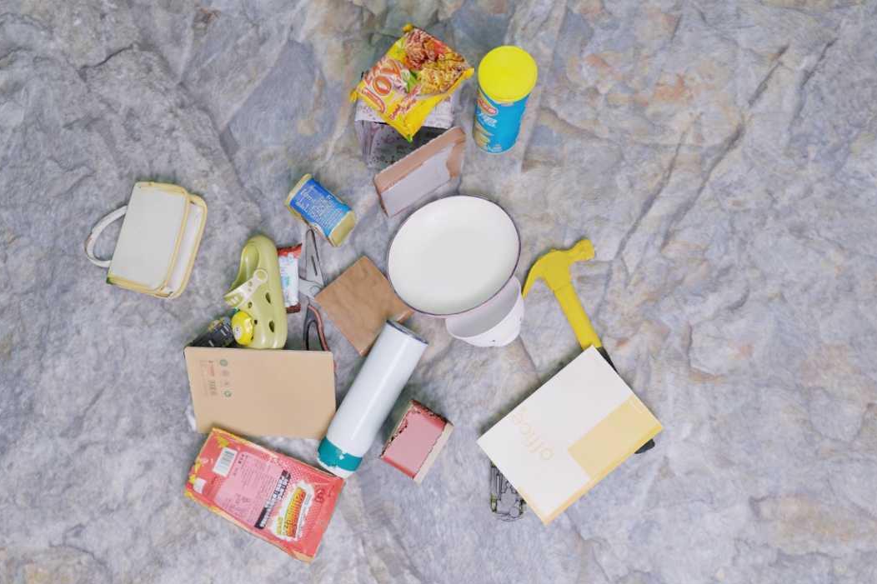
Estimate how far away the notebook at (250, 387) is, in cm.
107.5
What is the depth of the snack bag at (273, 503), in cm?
107.3
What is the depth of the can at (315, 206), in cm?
109.1
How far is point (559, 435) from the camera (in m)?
1.02
